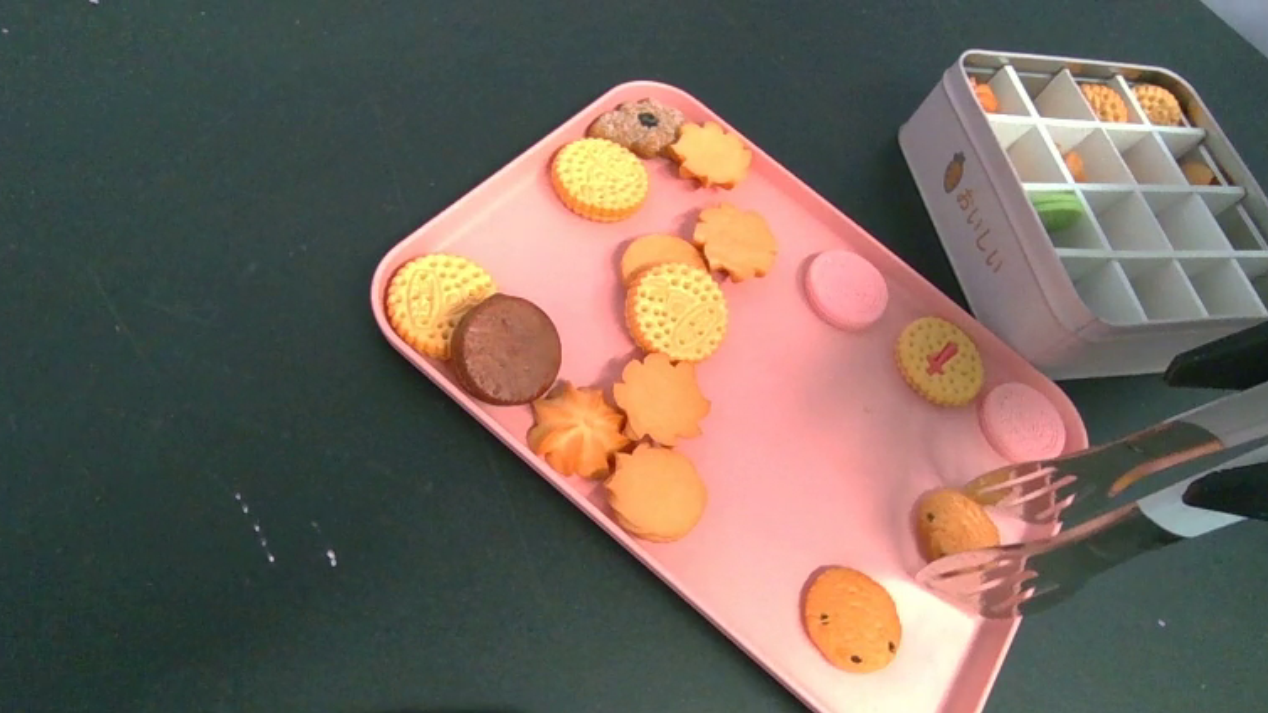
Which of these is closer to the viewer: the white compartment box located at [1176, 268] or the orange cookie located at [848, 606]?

The orange cookie.

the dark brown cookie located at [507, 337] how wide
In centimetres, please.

4.4 centimetres.

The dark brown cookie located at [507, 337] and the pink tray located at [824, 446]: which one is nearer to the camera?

The dark brown cookie.

